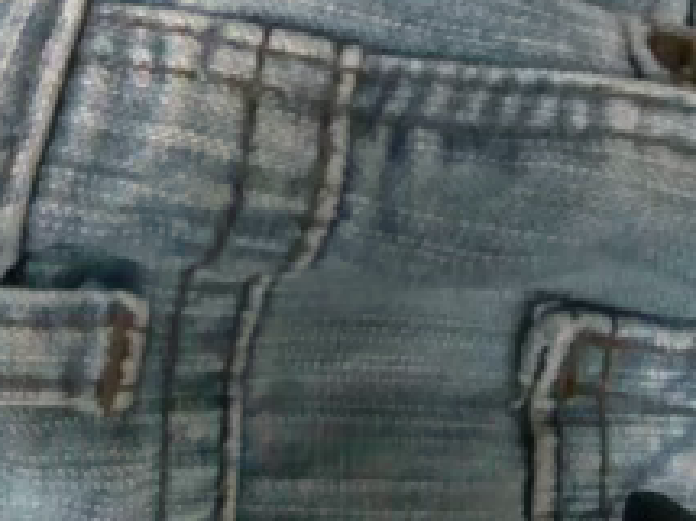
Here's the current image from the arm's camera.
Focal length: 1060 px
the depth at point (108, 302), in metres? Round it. roughly 0.10 m
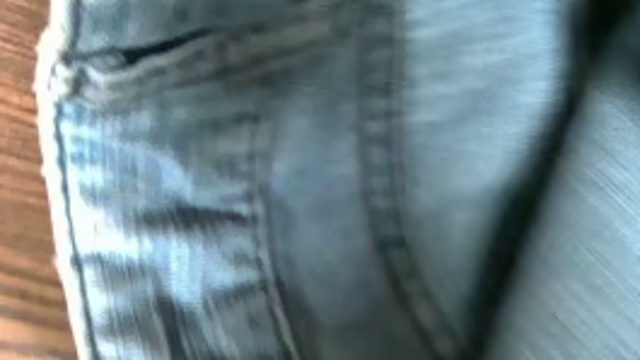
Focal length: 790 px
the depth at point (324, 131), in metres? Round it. roughly 0.13 m
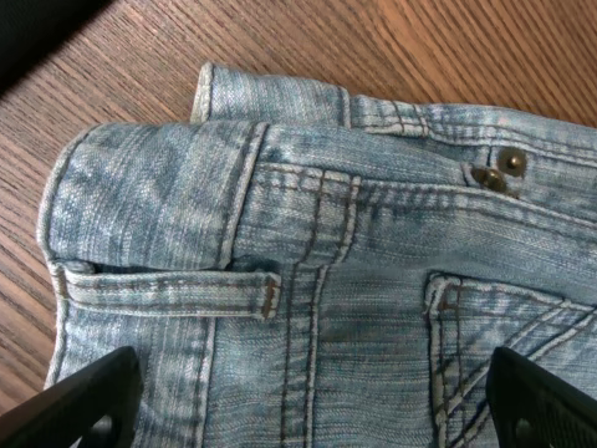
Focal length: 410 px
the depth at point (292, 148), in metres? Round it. roughly 0.10 m
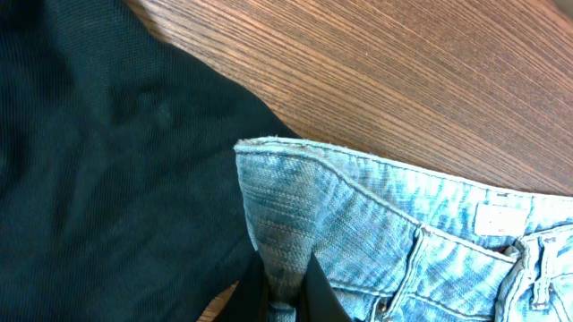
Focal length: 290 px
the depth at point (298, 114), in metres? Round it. roughly 0.15 m
